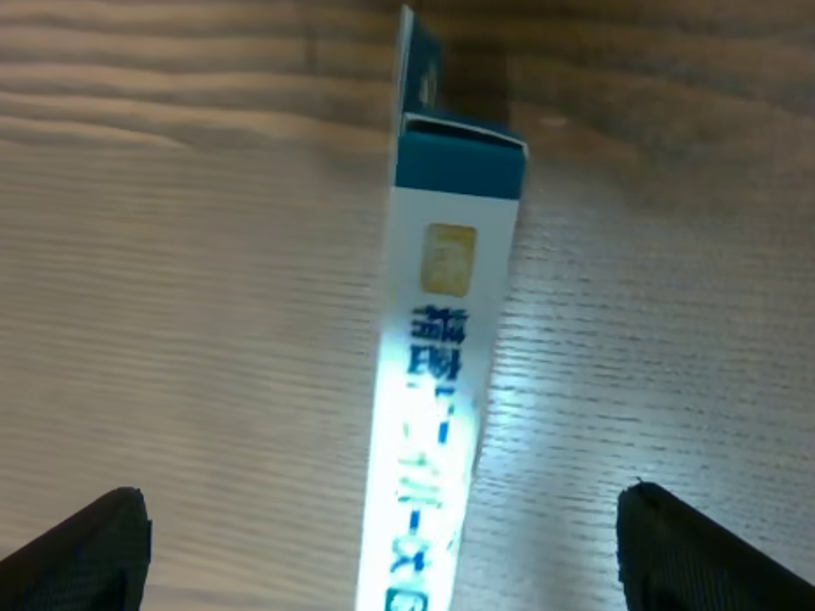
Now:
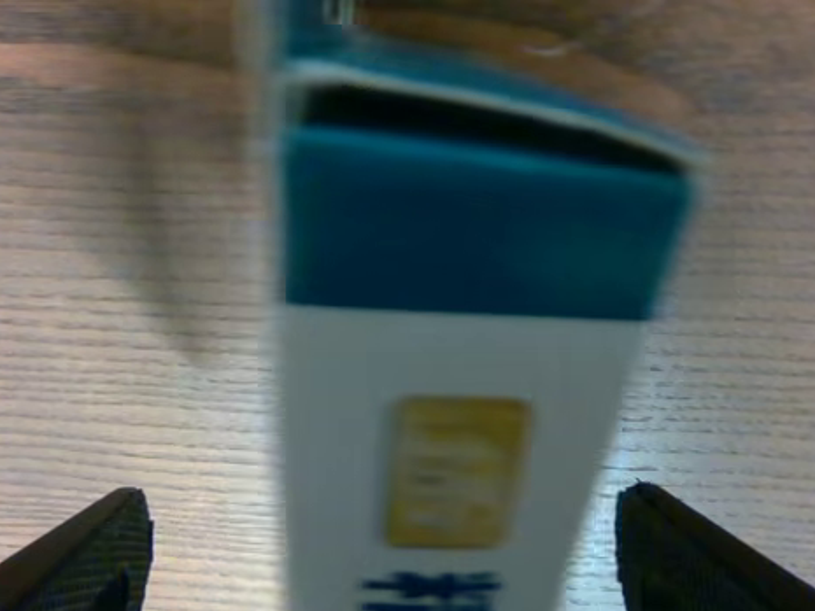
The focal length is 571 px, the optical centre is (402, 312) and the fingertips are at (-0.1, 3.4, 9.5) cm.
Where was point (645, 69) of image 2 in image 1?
[615, 135]
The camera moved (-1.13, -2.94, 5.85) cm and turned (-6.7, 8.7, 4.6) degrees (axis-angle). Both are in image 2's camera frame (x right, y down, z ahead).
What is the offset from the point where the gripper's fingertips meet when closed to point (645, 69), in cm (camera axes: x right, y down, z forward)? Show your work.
In image 1: (615, 135)
Lens distortion: small
Without the rotation = (615, 135) rotated by (6.7, -8.7, -4.6) degrees = (511, 55)
Disparity in x = 511 − 645 = -134 px
Pixels from centre = 511 − 402 = 109 px
Depth = (focal length × move right − pixels from centre × move ahead) ÷ disparity = (571 × (-1.13) − 109 × 5.85) ÷ (-134) = (-645.23 − 637.65) ÷ (-134) = -1282.88 ÷ (-134) = 9.6 cm
Right of the camera = (x − centre x) × depth ÷ focal length = (645 − 402) × 9.6 ÷ 571 = 4.1 cm
Down from the camera = (y − centre y) × depth ÷ focal length = (69 − 312) × 9.6 ÷ 571 = -4.1 cm
Offset = (right, down, depth) − fingertips = (4.1, -4.1, 9.6) − (-0.1, 3.4, 9.5) = (4.2, -7.5, 0.1) cm
Would closing now pinch that exact spot? no
